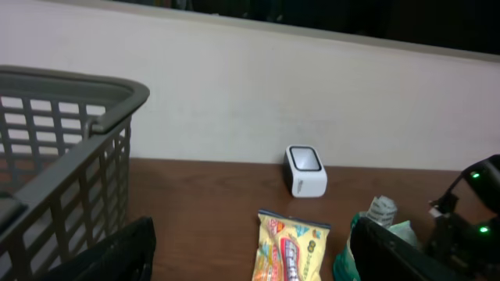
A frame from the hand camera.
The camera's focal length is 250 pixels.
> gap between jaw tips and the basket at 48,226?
6.0in
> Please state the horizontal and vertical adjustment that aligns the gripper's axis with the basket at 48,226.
left by 5.2in, down by 2.0in
